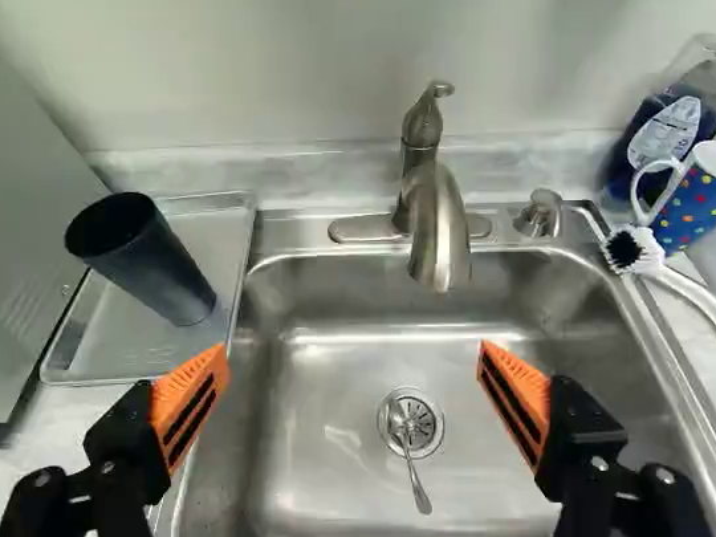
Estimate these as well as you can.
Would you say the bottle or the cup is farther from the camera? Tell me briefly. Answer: The bottle, by depth.
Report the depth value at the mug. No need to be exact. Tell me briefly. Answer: I'd estimate 15 inches.
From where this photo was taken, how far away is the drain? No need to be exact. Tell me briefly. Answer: About 22 inches.
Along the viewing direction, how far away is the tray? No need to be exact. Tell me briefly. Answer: Somewhere near 22 inches.
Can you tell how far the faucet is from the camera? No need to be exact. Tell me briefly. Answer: The depth is 10 inches.
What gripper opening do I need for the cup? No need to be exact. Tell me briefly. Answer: Somewhere near 3 inches.
